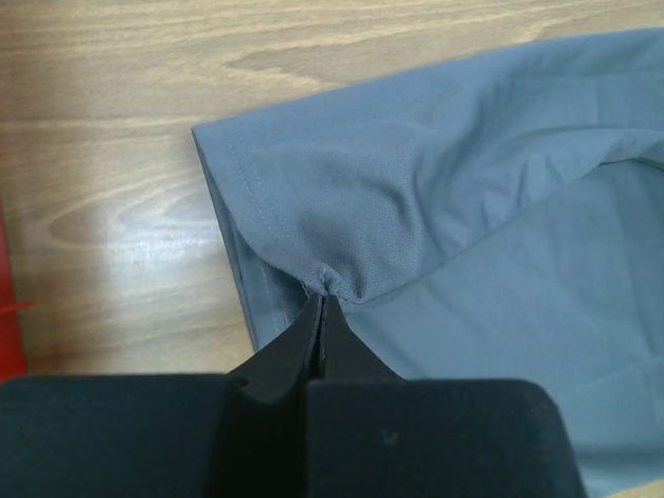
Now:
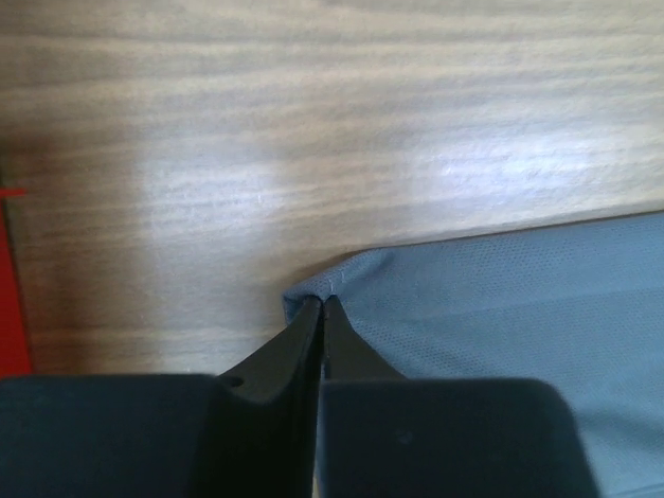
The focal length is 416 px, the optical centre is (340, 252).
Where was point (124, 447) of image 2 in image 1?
on the gripper
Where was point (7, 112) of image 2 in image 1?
out of view
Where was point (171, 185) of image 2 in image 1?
[100, 15]
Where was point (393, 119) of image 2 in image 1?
out of view
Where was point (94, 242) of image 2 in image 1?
[43, 54]
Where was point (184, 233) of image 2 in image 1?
[112, 49]
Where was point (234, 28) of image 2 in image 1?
out of view
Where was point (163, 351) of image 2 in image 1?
[98, 136]
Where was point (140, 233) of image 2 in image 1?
[78, 48]
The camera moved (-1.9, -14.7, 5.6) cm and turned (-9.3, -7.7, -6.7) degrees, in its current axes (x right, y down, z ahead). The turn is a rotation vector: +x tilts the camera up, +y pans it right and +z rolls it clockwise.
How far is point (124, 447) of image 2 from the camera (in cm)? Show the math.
Same point in image 1: it moves with the camera, so can't triangulate
Depth ≈ 3.0 cm
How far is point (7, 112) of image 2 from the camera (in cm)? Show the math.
Same point in image 1: out of view, so can't triangulate
Depth ≈ 14.1 cm
